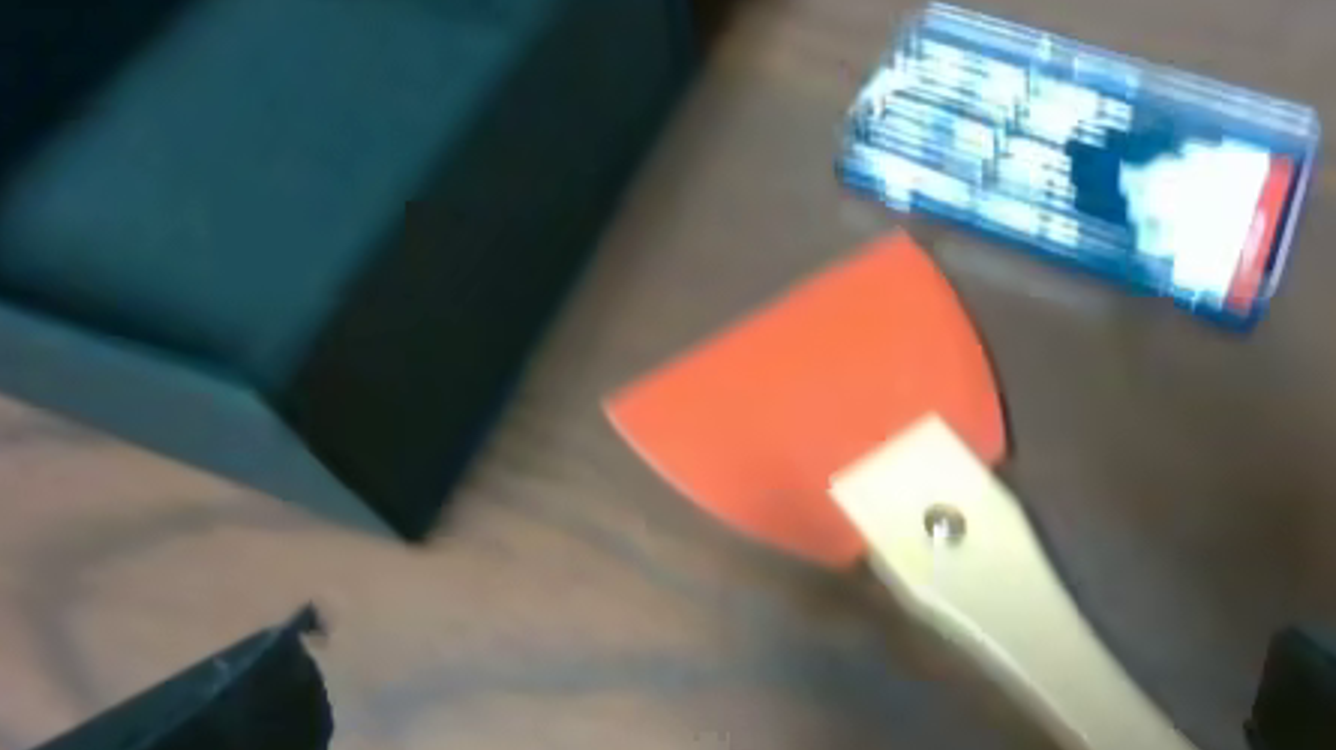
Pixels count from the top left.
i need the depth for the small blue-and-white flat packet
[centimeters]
About 29.6 centimeters.
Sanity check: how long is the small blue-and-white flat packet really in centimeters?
About 13.6 centimeters.
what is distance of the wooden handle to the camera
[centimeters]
About 21.4 centimeters.
